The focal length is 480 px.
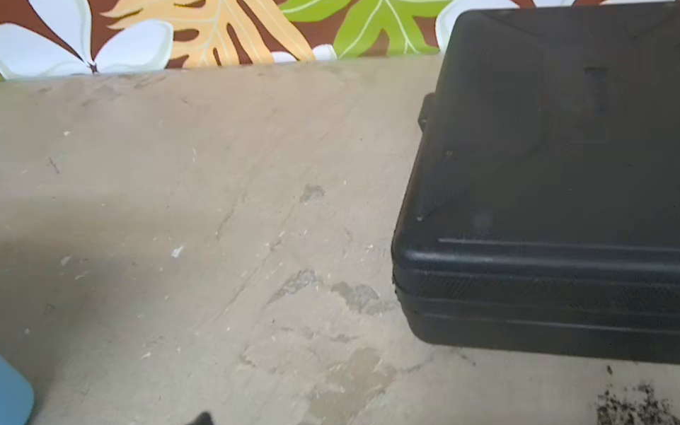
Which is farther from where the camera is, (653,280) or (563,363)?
(563,363)

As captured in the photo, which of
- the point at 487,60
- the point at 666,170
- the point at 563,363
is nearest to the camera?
the point at 666,170

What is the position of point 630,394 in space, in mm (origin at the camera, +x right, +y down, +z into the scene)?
(125, 74, 187)

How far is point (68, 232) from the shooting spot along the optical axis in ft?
1.19

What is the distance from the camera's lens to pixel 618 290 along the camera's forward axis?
164mm

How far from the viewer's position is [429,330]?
0.21 metres

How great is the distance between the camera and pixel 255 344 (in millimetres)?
260

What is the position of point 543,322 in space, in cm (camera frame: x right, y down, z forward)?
(8.5, 4.3, 18.7)

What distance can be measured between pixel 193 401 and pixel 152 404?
2.0cm

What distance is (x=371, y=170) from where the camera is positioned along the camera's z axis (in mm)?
335

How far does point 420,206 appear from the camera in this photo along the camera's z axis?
20.3 centimetres

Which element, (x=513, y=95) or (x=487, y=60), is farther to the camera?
(x=487, y=60)

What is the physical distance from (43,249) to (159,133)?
121 mm

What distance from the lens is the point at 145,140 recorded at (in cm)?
43.2

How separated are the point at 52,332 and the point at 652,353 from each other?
0.31 metres

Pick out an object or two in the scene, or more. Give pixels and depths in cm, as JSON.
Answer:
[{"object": "shut black case", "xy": [614, 196], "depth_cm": 17.8}]

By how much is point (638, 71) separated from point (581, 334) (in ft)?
0.48

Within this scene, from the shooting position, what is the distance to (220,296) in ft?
0.95
